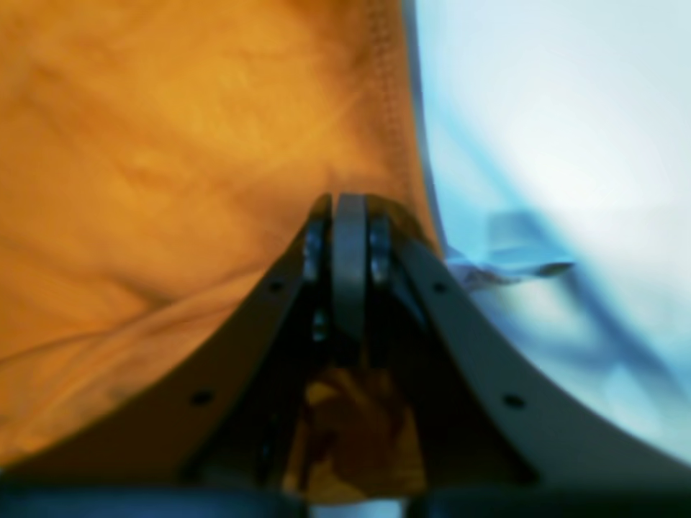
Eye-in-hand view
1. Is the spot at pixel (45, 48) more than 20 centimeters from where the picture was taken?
No.
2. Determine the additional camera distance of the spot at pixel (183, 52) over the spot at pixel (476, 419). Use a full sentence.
Relative to the camera, the spot at pixel (183, 52) is deeper than the spot at pixel (476, 419) by 7.3 centimeters.
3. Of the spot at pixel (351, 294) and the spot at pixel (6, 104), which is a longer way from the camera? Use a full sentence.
In terms of distance to the camera, between the spot at pixel (351, 294) and the spot at pixel (6, 104) the larger belongs to the spot at pixel (6, 104).
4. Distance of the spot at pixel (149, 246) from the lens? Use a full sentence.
From the viewpoint of this photo, the spot at pixel (149, 246) is 15.1 centimeters away.
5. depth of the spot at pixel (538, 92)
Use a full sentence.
From the lens, the spot at pixel (538, 92) is about 9.4 centimeters away.
